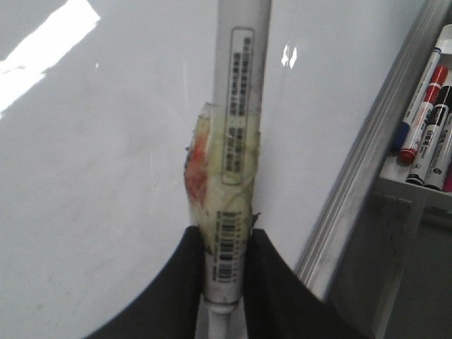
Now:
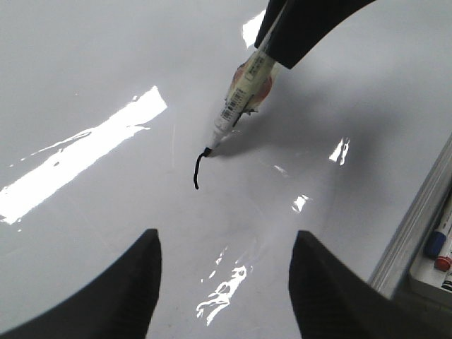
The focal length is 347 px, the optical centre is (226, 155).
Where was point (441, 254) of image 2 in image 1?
[404, 146]
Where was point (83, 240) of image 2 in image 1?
out of view
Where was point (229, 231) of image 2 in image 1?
[130, 149]
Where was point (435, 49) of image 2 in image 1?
out of view
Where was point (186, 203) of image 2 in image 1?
[51, 114]
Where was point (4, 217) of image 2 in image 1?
out of view
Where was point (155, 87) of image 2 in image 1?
out of view
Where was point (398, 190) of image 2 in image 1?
[365, 69]
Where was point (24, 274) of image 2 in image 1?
out of view
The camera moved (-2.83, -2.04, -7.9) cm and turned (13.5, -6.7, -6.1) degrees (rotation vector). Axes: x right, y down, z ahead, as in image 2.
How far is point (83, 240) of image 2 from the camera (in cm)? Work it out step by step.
Match in image 1: out of view, so can't triangulate
Estimated depth ≈ 20.9 cm
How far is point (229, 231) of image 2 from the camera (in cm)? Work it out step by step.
Match in image 1: (130, 149)
Lens distortion: small
Corrected for the turn = (130, 149) rotated by (-13.5, 6.7, 6.1) degrees = (168, 223)
Disparity in x = 168 − 229 = -61 px
Pixels from centre = 168 − 226 = -58 px
Depth = (focal length × move right − pixels from centre × move ahead) / disparity = (347 × (-2.83) − (-58) × (-7.9)) / (-61) = (-982.01 − 458.2) / (-61) = -1440.21 / (-61) = 23.6 cm
